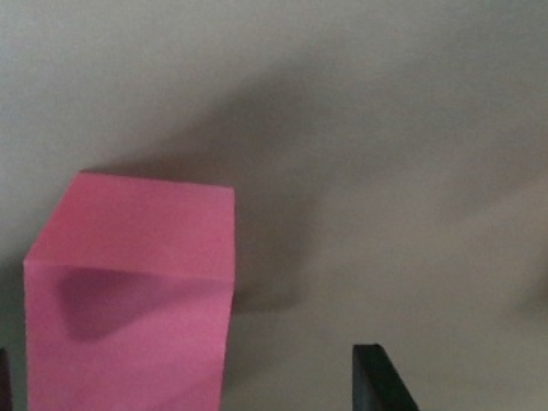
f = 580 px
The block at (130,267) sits 0.032 m from the gripper's fingertips.
